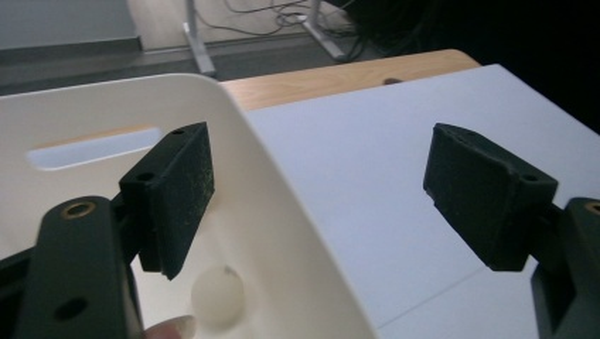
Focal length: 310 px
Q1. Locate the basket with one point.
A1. (283, 205)

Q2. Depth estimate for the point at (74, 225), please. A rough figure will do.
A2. 64 mm

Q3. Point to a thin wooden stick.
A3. not found

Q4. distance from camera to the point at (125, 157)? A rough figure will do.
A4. 233 mm

